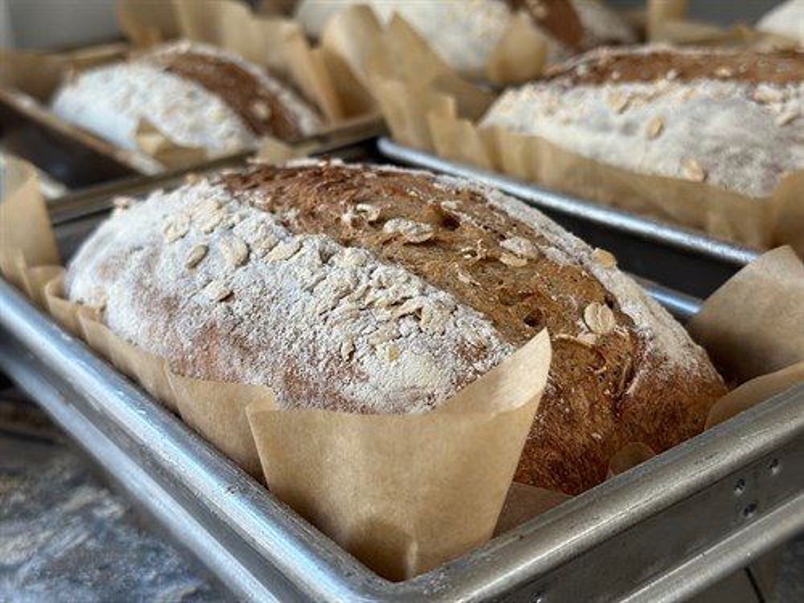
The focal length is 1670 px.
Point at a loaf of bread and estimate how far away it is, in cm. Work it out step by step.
Position in the image: (394, 306)
Endpoints: (90, 238), (722, 383)
Size in pixels = sqrt((722 - 90)^2 + (383 - 238)^2) = 648 px
Physical size: about 20.0 cm
Depth = focal length * physical size / size in pixels = 1670 * 20.0 / 648 = 51.5 cm
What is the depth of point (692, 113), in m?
0.671
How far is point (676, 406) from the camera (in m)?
0.500
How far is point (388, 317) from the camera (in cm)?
49.2
